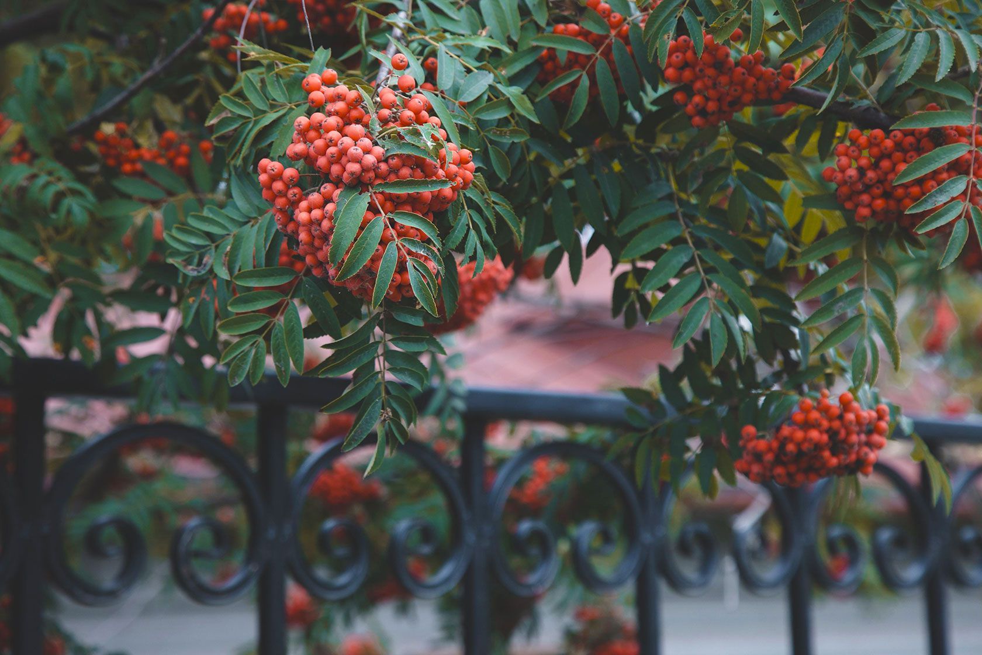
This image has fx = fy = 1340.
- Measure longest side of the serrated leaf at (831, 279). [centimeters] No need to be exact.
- 5 centimeters
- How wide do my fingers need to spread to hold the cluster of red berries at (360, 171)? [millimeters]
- 118 millimeters
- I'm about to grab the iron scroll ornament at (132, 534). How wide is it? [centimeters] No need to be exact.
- 16 centimeters
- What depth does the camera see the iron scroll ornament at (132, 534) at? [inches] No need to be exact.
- 37 inches
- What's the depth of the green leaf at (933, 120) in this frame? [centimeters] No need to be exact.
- 74 centimeters
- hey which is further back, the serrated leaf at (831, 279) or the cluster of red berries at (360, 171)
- the serrated leaf
